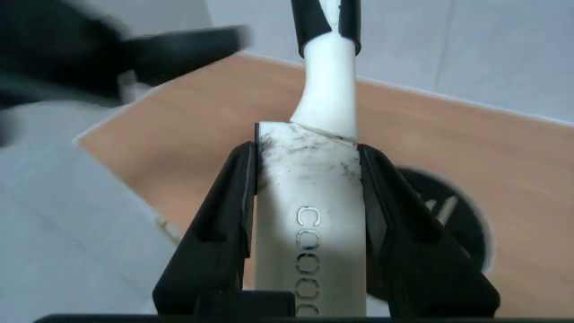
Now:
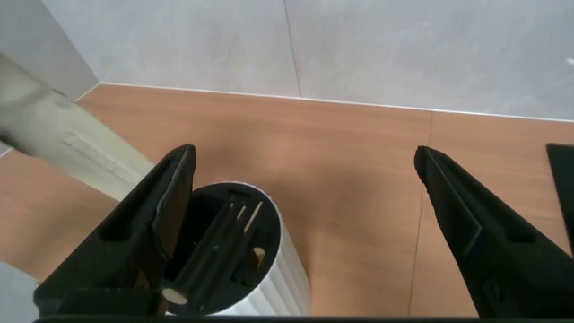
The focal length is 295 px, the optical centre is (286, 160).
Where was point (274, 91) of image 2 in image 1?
[405, 80]
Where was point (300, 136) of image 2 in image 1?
[431, 132]
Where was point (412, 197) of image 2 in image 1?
out of view
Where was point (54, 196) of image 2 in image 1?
[179, 145]
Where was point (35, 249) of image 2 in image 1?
[164, 189]
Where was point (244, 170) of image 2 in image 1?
hidden
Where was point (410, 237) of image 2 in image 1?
out of view
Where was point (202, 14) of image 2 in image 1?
out of view
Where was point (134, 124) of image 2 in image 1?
[253, 91]
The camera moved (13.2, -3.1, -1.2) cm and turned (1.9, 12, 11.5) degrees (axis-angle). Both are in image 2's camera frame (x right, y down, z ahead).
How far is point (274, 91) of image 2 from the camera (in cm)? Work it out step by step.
Match in image 1: (405, 80)
Lens distortion: small
Without the rotation = (405, 80) rotated by (-1.9, -12, -11.5) degrees = (322, 80)
Shift in x = 322 - 274 = 48 px
Pixels from centre = 322 - 286 = 36 px
Depth = (focal length · move right - pixels from centre · move ahead) / shift = (295 · 13.2 - 36 · (-1.2)) / 48 = (3894 - (-43.2)) / 48 = 3937.2 / 48 = 82.0 cm
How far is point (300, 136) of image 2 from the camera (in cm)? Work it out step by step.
Match in image 1: (431, 132)
Lens distortion: small
Without the rotation = (431, 132) rotated by (-1.9, -12, -11.5) degrees = (354, 123)
Shift in x = 354 - 300 = 54 px
Pixels from centre = 354 - 286 = 68 px
Depth = (focal length · move right - pixels from centre · move ahead) / shift = (295 · 13.2 - 68 · (-1.2)) / 54 = (3894 - (-81.6)) / 54 = 3975.6 / 54 = 73.6 cm
